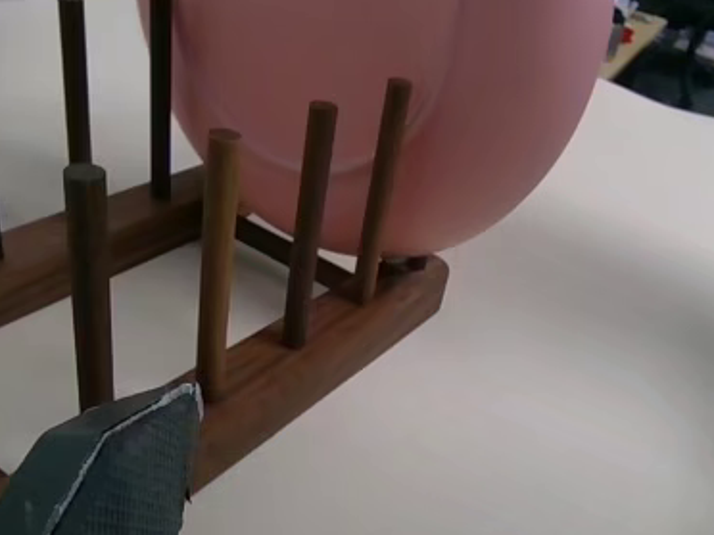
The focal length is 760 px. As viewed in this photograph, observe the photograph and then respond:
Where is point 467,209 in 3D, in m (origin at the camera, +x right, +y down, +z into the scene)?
(0.038, -0.020, 0.264)

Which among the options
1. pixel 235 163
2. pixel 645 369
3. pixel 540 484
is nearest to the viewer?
pixel 235 163

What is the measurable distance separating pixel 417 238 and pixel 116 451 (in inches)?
8.23

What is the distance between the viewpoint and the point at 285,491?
0.686ft

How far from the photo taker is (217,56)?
0.301 meters

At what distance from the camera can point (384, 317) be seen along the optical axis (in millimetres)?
270

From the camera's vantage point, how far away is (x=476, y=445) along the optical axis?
0.781 ft

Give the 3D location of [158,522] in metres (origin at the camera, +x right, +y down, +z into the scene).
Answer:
(-0.022, 0.029, 0.084)

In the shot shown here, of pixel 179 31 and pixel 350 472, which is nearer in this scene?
pixel 350 472

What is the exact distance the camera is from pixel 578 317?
12.42 inches

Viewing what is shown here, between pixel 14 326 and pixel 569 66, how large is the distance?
7.72 inches

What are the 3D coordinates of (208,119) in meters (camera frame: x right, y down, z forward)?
(-0.059, -0.058, 0.313)

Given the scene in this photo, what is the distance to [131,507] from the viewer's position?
7.7 cm

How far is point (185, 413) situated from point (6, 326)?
186 millimetres

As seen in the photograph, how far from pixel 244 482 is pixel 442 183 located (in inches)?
4.56

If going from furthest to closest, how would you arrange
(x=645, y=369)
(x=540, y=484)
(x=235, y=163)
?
1. (x=645, y=369)
2. (x=540, y=484)
3. (x=235, y=163)

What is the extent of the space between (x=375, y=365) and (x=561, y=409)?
6.7cm

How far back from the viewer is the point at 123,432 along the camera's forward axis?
0.258ft

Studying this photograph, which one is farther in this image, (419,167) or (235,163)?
(419,167)

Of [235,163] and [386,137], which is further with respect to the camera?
[386,137]

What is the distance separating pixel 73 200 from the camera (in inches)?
5.45

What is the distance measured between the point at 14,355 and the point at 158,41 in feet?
0.424

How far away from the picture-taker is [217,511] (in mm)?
200
